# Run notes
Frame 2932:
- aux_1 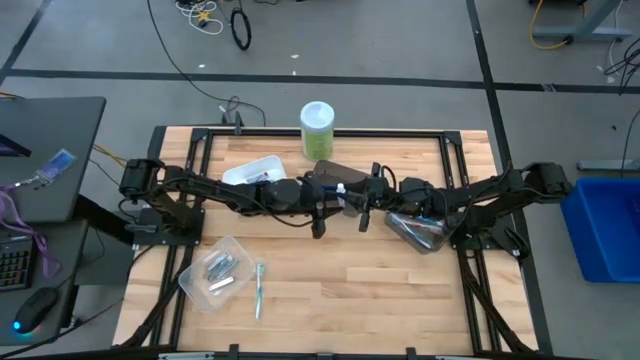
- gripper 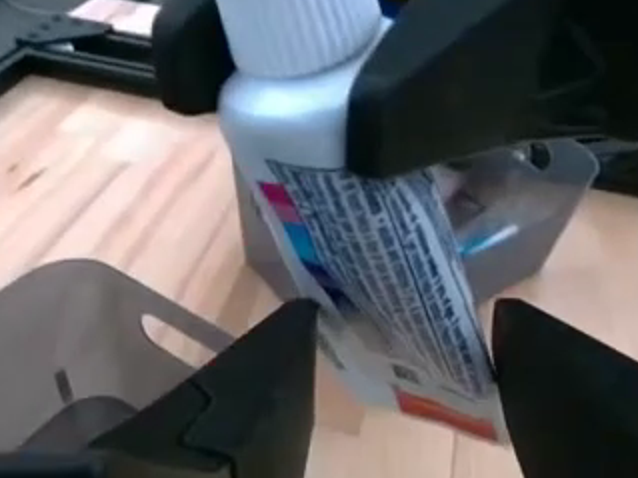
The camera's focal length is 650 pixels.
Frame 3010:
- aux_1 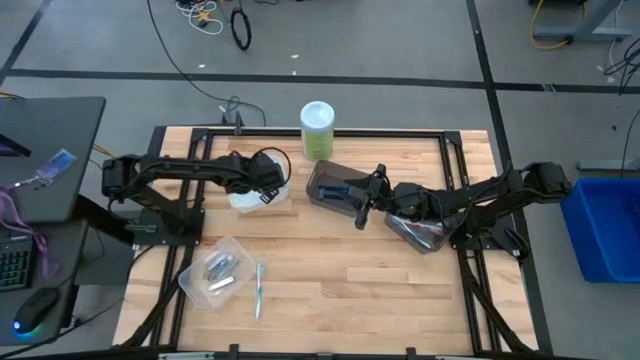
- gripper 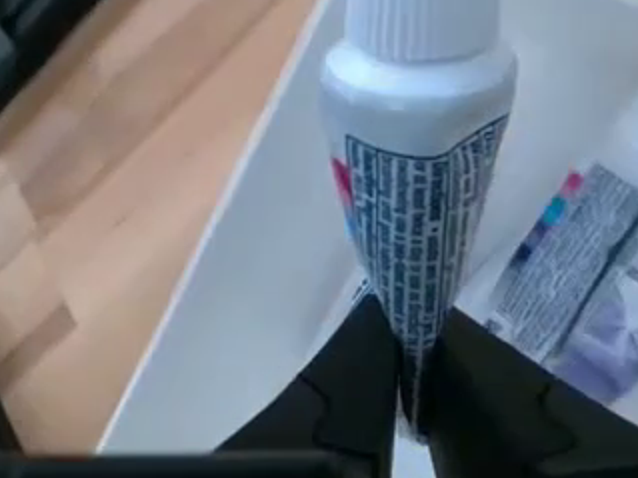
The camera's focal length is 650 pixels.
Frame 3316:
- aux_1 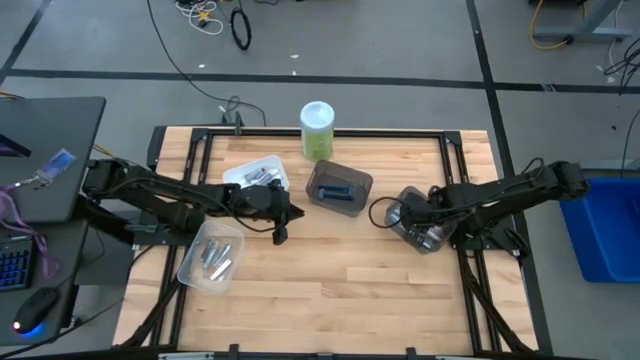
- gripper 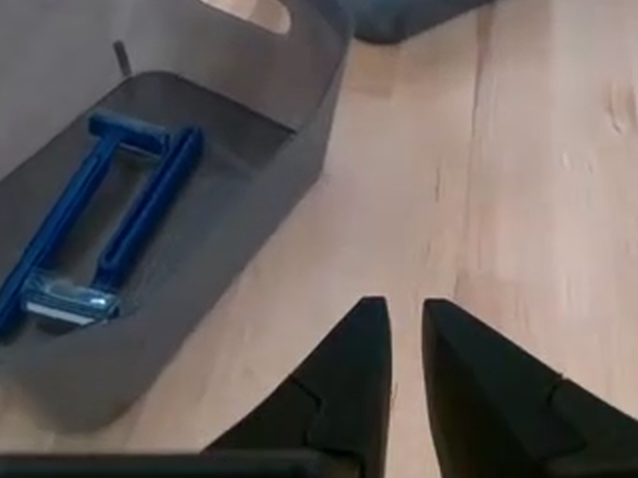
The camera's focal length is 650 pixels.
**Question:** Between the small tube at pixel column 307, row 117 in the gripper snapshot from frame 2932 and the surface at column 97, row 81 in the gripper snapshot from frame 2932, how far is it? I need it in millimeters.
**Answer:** Measured point to point, the surface at column 97, row 81 in the gripper snapshot from frame 2932 and the small tube at pixel column 307, row 117 in the gripper snapshot from frame 2932 are 534 mm apart.

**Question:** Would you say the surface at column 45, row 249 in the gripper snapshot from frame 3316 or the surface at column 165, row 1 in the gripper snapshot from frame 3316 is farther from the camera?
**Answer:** Of the pair the surface at column 45, row 249 in the gripper snapshot from frame 3316 and the surface at column 165, row 1 in the gripper snapshot from frame 3316, the one farther out is the surface at column 165, row 1 in the gripper snapshot from frame 3316.

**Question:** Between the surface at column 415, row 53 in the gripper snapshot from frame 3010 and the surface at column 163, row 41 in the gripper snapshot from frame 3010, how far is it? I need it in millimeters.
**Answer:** The surface at column 163, row 41 in the gripper snapshot from frame 3010 and the surface at column 415, row 53 in the gripper snapshot from frame 3010 are 220 mm apart.

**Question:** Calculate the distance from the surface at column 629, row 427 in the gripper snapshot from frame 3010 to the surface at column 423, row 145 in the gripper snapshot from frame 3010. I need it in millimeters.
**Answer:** The distance of the surface at column 629, row 427 in the gripper snapshot from frame 3010 from the surface at column 423, row 145 in the gripper snapshot from frame 3010 is about 36 mm.

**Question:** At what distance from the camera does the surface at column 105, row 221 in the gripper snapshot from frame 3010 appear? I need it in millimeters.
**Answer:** The surface at column 105, row 221 in the gripper snapshot from frame 3010 is at a depth of 274 mm.

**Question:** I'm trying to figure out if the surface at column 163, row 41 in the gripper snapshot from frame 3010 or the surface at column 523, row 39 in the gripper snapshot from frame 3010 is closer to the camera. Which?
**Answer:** Of the surface at column 163, row 41 in the gripper snapshot from frame 3010 and the surface at column 523, row 39 in the gripper snapshot from frame 3010, the lower depth value goes to the surface at column 523, row 39 in the gripper snapshot from frame 3010.

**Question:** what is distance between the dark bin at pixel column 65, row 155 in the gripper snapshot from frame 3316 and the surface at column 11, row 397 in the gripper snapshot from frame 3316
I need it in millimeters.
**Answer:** As the crow flies, the dark bin at pixel column 65, row 155 in the gripper snapshot from frame 3316 to the surface at column 11, row 397 in the gripper snapshot from frame 3316 is 121 mm.

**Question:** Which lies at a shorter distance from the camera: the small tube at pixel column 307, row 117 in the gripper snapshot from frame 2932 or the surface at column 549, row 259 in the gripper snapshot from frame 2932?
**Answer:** Of the surface at column 549, row 259 in the gripper snapshot from frame 2932 and the small tube at pixel column 307, row 117 in the gripper snapshot from frame 2932, the one nearer the lens is the small tube at pixel column 307, row 117 in the gripper snapshot from frame 2932.

